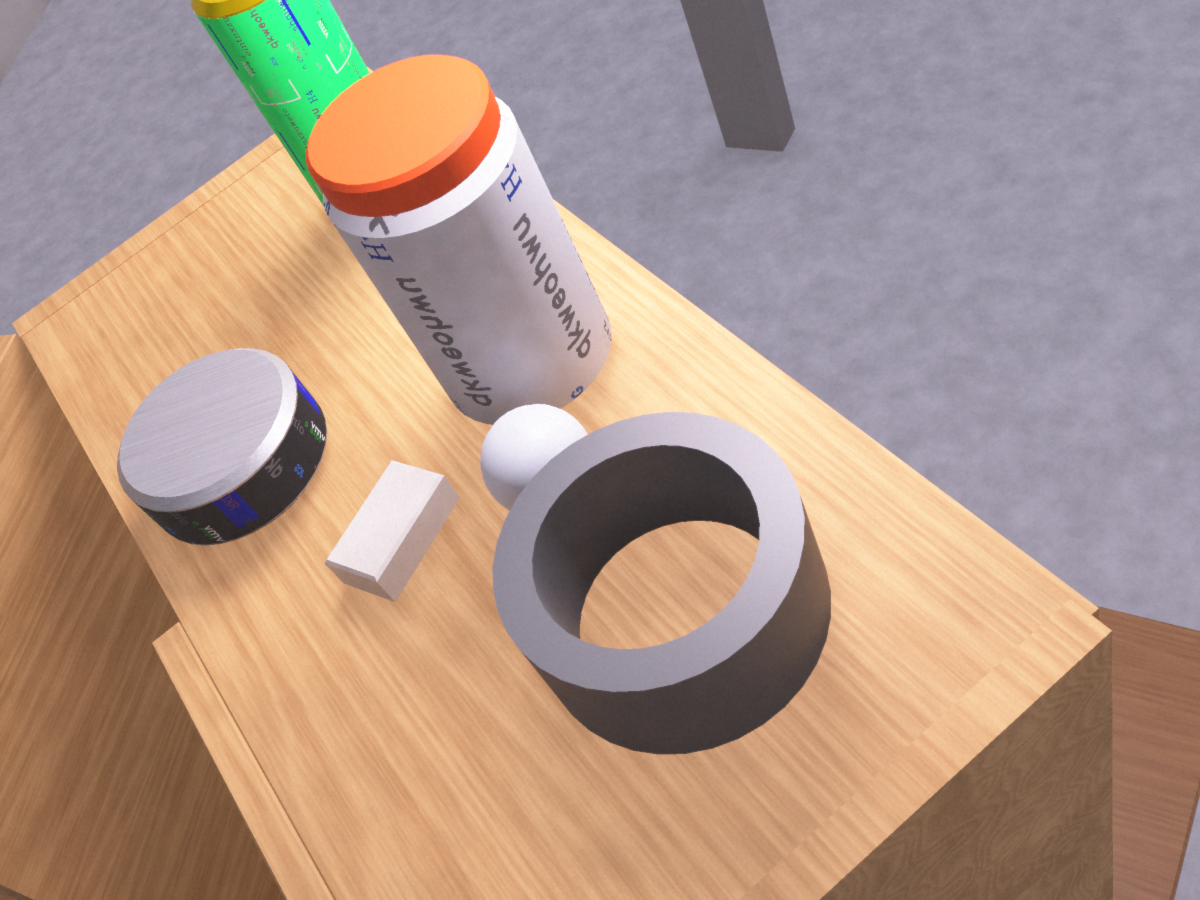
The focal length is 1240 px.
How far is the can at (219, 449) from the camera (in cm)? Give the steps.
Actual span ≈ 8.1 cm
Opposite edges: (152, 517), (294, 375)
Span in pixels = √((294 − 152)² + (517 − 375)²) = 201 px
Depth = focal length × actual span ÷ span in pixels = 1240 × 8.1 ÷ 201 = 50.0 cm
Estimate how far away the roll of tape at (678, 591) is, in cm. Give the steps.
Actual span ≈ 11.3 cm
Opposite edges: (569, 445), (771, 716)
Span in pixels = √((771 − 569)² + (716 − 445)²) = 338 px
Depth = focal length × actual span ÷ span in pixels = 1240 × 11.3 ÷ 338 = 41.5 cm
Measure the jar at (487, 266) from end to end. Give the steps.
Actual span ≈ 14.5 cm
Opposite edges: (362, 78), (575, 397)
Span in pixels = √((575 − 362)² + (397 − 78)²) = 384 px
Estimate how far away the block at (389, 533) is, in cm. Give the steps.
Actual span ≈ 5.2 cm
Opposite edges: (356, 587), (429, 471)
Span in pixels = √((429 − 356)² + (587 − 471)²) = 137 px
Depth = focal length × actual span ÷ span in pixels = 1240 × 5.2 ÷ 137 = 47.1 cm
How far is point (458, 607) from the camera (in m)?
0.466
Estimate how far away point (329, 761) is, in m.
0.445
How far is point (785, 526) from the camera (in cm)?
38.4
